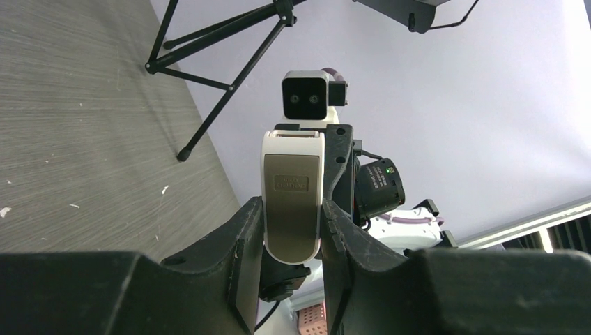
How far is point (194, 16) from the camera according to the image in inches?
28.76

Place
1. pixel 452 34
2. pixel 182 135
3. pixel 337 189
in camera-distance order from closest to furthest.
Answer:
pixel 337 189 < pixel 182 135 < pixel 452 34

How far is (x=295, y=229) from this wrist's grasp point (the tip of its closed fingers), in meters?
0.012

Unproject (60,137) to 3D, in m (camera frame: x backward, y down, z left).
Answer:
(-0.322, -0.033, 0.254)

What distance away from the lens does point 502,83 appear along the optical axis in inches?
28.65

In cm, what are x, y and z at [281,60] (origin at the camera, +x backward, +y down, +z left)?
(-74.2, -26.6, 3.4)

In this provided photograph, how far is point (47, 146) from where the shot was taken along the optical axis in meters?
0.304

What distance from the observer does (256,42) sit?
0.740 m

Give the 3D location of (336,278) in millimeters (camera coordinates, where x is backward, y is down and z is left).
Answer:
(-97, 36, -13)

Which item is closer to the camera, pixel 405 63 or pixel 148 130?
pixel 148 130

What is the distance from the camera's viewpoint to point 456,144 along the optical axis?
29.69 inches

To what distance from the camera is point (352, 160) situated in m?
0.250

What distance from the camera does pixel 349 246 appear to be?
0.087m

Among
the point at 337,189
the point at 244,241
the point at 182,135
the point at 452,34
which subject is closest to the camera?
the point at 244,241

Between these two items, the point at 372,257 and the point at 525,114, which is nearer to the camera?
the point at 372,257

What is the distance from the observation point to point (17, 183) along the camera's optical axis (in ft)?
0.860

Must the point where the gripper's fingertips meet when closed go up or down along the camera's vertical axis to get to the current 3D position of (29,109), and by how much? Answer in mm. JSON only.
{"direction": "up", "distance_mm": 77}

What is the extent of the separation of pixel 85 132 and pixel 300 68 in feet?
1.670

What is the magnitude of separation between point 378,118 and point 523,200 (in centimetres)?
43.6

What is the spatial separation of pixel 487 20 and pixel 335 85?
0.654 meters

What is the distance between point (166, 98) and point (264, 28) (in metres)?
0.304

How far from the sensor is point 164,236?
43.1 centimetres

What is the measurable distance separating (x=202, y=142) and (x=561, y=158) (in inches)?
35.13

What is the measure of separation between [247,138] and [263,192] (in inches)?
25.58

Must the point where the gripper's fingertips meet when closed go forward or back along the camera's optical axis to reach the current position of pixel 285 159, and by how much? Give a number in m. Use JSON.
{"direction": "back", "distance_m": 0.018}

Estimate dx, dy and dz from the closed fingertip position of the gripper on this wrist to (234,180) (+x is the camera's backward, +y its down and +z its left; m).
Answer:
(-0.635, 0.014, 0.156)

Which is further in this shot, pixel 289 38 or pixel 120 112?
pixel 289 38
